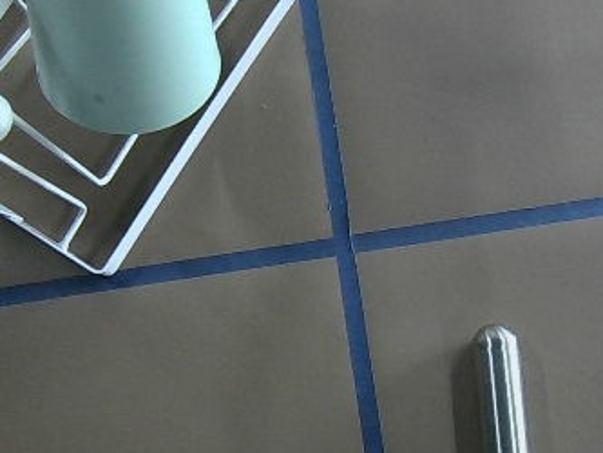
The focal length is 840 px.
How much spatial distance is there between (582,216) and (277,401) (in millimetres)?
182

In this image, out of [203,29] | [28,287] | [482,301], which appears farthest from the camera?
[28,287]

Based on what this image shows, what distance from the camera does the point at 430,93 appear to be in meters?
0.442

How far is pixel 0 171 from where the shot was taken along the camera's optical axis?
18.03 inches

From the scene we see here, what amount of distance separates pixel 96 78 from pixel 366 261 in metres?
0.163

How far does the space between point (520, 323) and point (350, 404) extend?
0.096 metres

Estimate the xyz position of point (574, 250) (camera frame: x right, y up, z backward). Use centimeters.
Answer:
(14.0, -1.2, -42.0)

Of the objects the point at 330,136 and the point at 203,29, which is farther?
the point at 330,136

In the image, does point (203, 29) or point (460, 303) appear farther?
point (460, 303)

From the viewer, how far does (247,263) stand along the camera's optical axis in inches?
17.27

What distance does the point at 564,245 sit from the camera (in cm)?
42.1

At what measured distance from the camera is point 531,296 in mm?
419

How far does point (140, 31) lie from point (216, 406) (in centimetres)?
19.4

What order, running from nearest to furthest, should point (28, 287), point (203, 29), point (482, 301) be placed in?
1. point (203, 29)
2. point (482, 301)
3. point (28, 287)

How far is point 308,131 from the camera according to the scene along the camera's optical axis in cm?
44.6

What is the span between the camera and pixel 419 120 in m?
0.440

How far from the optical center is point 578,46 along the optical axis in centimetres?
43.7

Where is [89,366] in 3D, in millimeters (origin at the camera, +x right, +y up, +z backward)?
(-107, -72, -439)

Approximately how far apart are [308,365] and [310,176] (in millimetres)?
97

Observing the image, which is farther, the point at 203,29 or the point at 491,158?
the point at 491,158

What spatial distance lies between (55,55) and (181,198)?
125 mm

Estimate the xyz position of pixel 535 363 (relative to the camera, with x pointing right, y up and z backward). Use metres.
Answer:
(0.118, -0.069, -0.413)

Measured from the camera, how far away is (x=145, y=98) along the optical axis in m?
0.344
